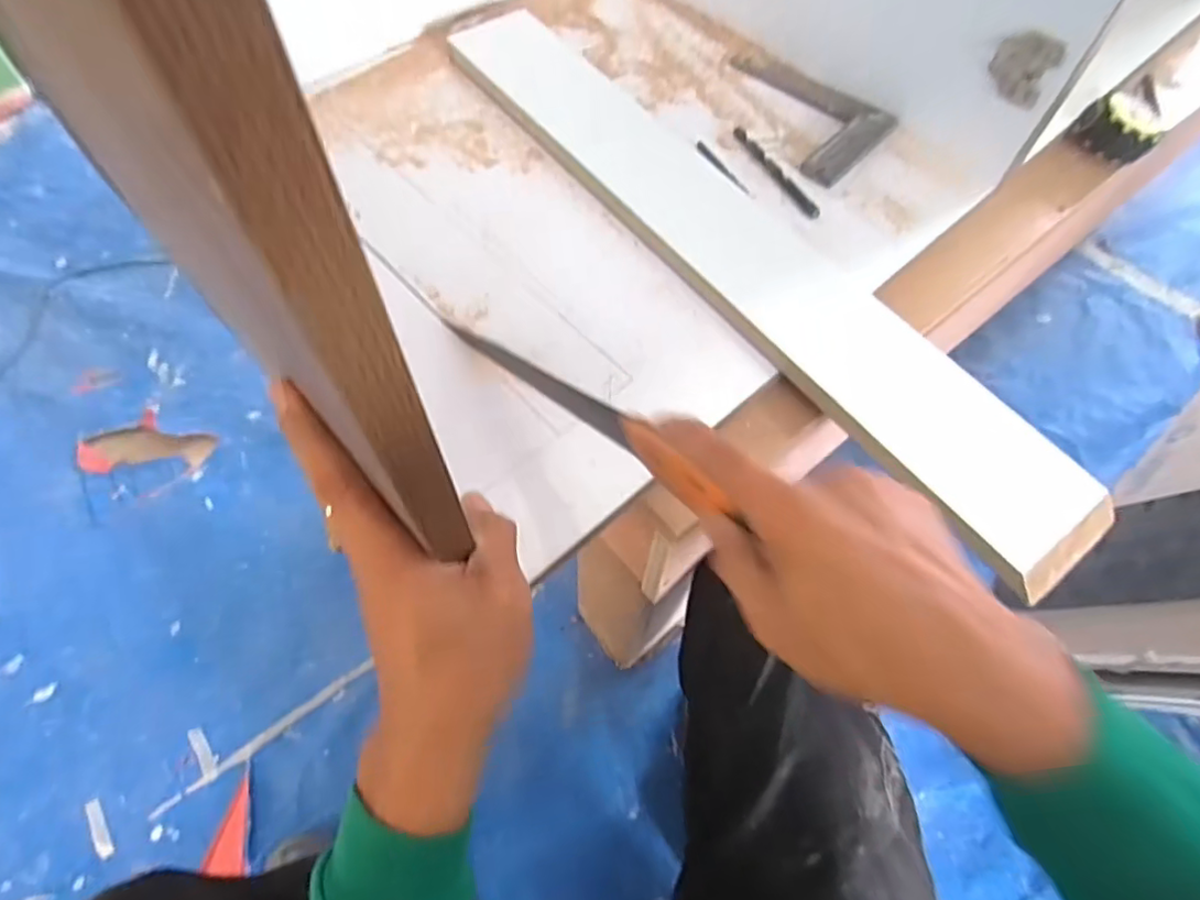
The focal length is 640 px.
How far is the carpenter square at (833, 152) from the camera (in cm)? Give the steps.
Opposite edges: (730, 59), (890, 133)
True size ≈ 17.2 cm
Apparent size = √((890 - 730)² + (133 - 59)²) = 176 px
Distance from the camera = focal length × true size / apparent size = 640 × 17.2 / 176 = 62.5 cm
